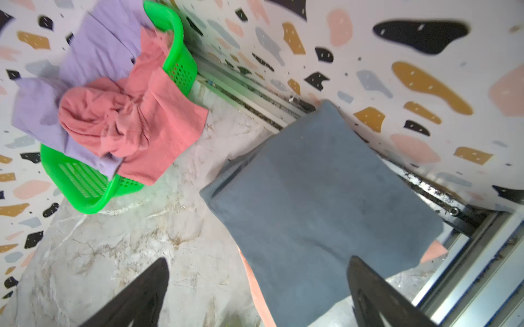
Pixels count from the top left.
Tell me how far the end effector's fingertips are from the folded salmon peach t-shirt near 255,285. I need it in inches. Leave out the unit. 8.5
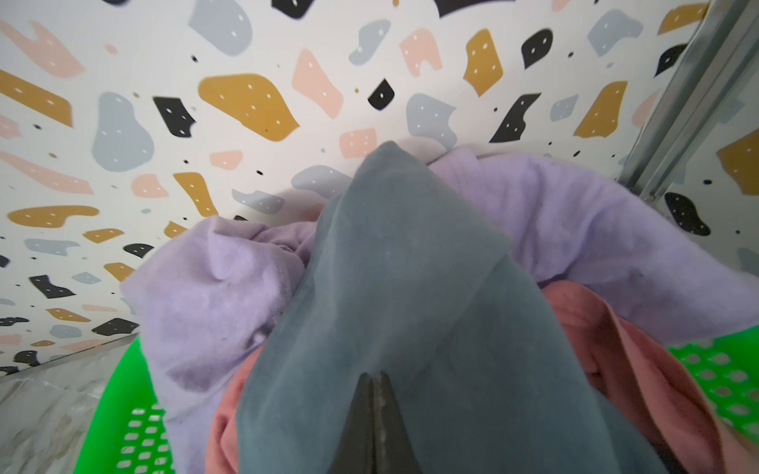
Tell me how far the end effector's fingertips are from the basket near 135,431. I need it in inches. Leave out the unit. 8.1
